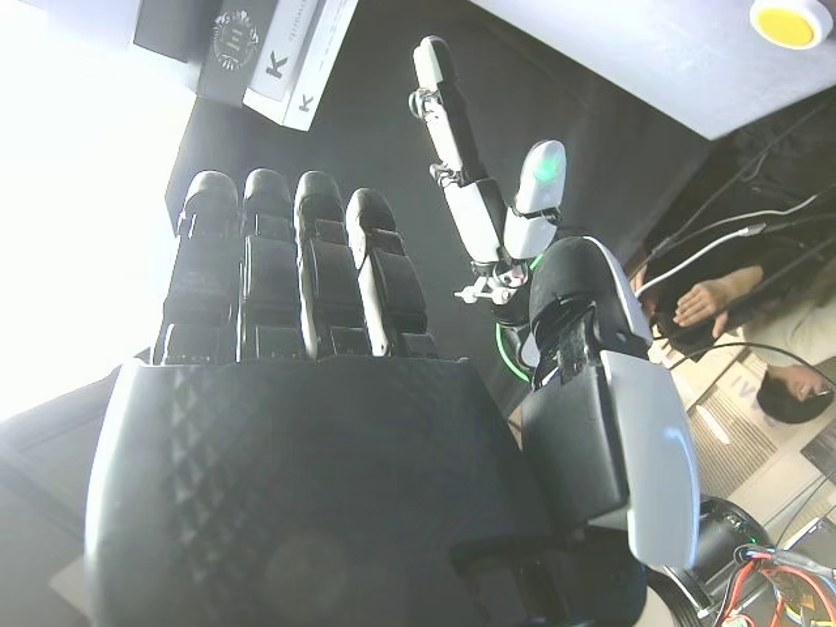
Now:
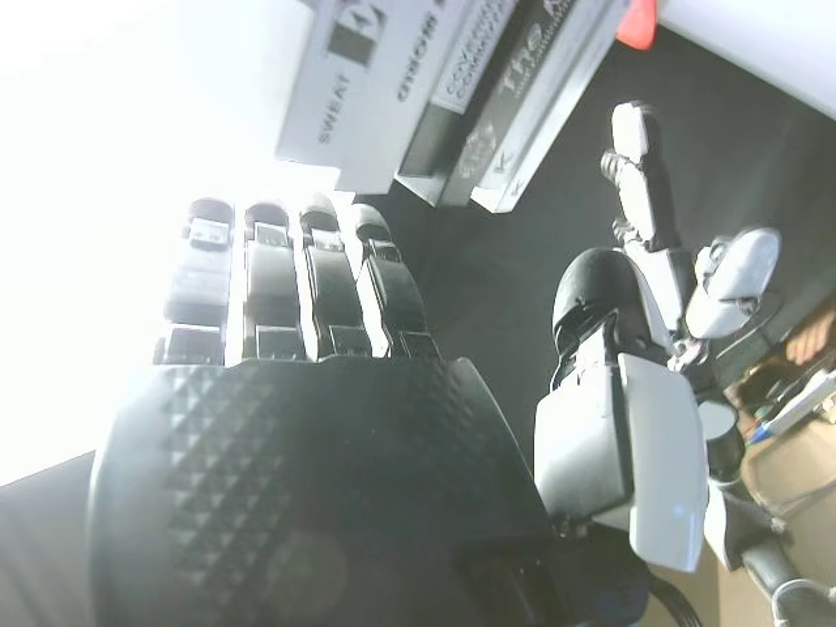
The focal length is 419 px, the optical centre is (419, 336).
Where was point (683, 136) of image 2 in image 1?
[508, 109]
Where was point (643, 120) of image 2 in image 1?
[432, 47]
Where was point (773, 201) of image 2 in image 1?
[590, 164]
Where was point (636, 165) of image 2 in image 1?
[435, 96]
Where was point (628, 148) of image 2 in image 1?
[427, 80]
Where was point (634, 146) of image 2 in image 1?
[429, 76]
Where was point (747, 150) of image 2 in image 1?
[563, 120]
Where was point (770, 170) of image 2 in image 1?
[583, 136]
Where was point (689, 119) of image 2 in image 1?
[510, 93]
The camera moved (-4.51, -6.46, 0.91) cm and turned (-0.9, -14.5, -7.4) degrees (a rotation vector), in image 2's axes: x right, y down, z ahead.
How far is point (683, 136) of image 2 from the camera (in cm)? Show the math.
Match in image 1: (508, 109)
Lens distortion: too large to triangulate
Depth ≈ 73.0 cm
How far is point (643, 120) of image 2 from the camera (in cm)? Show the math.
Match in image 1: (432, 47)
Lens distortion: too large to triangulate
Depth ≈ 28.4 cm
